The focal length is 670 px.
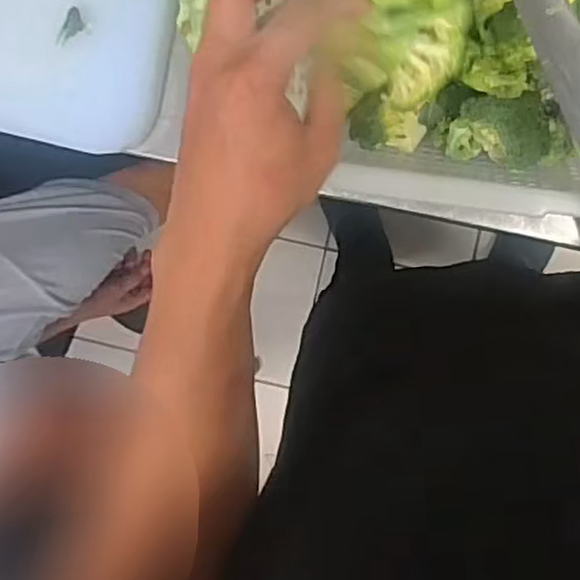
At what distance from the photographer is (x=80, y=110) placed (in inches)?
22.23

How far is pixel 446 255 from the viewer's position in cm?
140.5

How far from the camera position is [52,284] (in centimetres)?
72.3

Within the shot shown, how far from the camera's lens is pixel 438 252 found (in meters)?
1.422

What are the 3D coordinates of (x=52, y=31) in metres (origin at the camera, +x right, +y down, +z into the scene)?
(-0.180, -0.207, 0.551)

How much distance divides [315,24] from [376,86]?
69mm

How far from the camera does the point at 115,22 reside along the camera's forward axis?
21.10 inches

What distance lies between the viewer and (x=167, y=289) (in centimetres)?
35.3

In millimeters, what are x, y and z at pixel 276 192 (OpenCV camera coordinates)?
(-4, -49, 329)

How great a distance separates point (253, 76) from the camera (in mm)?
297

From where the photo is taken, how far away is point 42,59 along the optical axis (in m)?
0.560

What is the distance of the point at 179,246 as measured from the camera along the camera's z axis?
1.127 ft

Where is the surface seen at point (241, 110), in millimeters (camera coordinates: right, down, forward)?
(-20, -83, 305)
